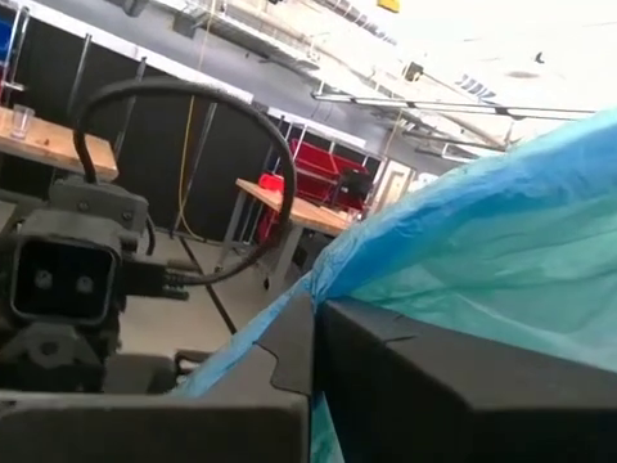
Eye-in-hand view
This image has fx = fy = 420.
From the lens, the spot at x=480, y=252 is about 0.11 meters away.
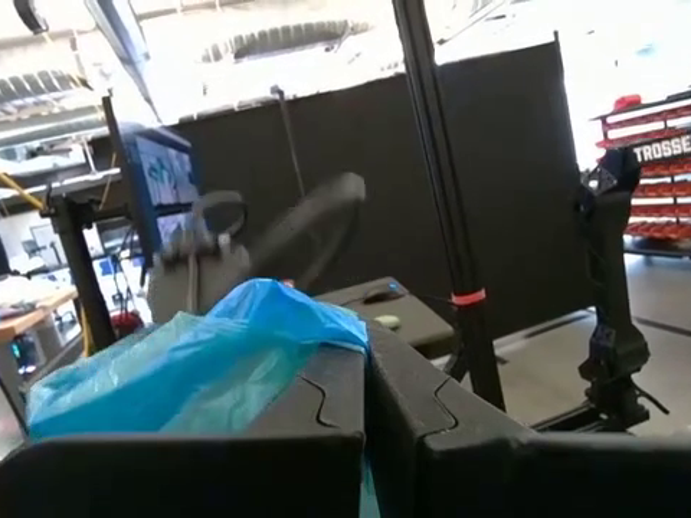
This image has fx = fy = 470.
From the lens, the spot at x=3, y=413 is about 2.20 meters away.
